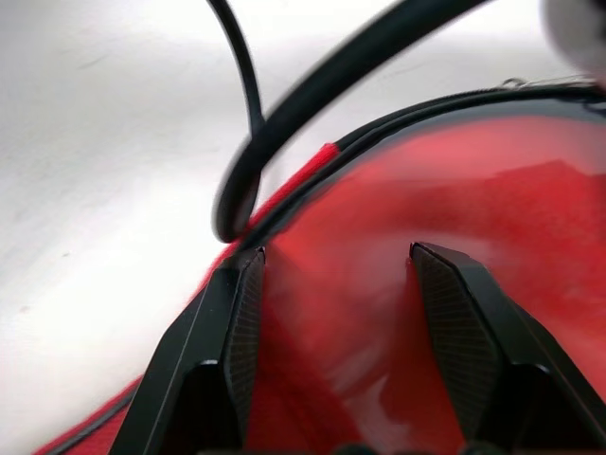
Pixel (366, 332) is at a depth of 9.3 centimeters.
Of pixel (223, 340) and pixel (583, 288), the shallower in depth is pixel (223, 340).
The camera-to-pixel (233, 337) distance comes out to 6.5 centimeters.
